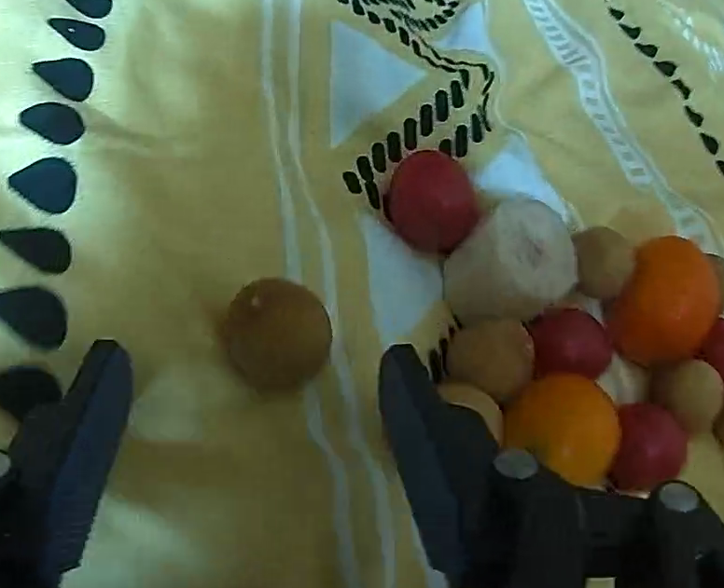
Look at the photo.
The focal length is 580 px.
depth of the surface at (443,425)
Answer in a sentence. The surface at (443,425) sits about 9.6 cm away.
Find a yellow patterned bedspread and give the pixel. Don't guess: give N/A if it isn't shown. (168,55)
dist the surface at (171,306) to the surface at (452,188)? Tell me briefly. Just about 8.6 cm.
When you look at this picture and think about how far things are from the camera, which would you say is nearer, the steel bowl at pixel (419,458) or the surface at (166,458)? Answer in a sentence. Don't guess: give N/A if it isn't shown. N/A
